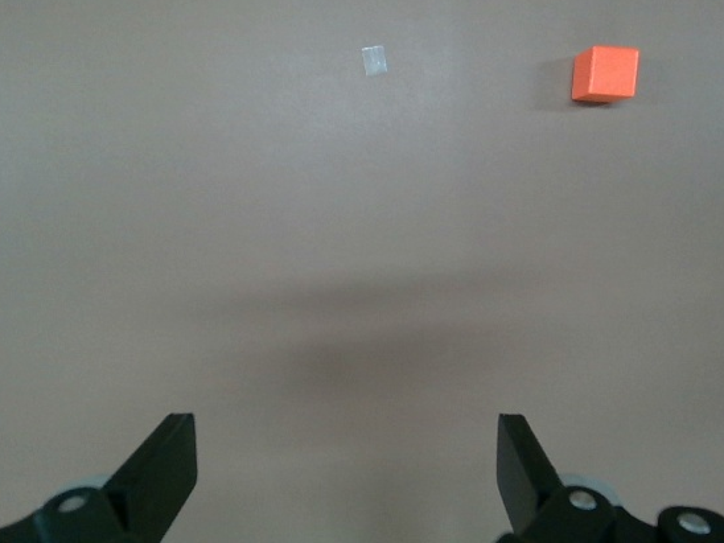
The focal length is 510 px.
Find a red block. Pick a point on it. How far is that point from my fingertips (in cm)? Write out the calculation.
Where the fingertips would meet: at (348, 425), depth: about 16.4 cm
Red block: at (604, 68), depth: about 52.1 cm
Forward = object depth - fingertip depth = 52.1 - 16.4 = 35.7 cm
Right of the fingertips: about 23.9 cm
Down from the fingertips: about -22.9 cm
Distance = sqrt(forward^2 + right^2 + down^2) = sqrt(35.7^2 + 23.9^2 + (-22.9)^2) = 48.7 cm
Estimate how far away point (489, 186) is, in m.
0.58
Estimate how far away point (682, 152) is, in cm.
58.6
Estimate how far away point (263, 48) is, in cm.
55.6
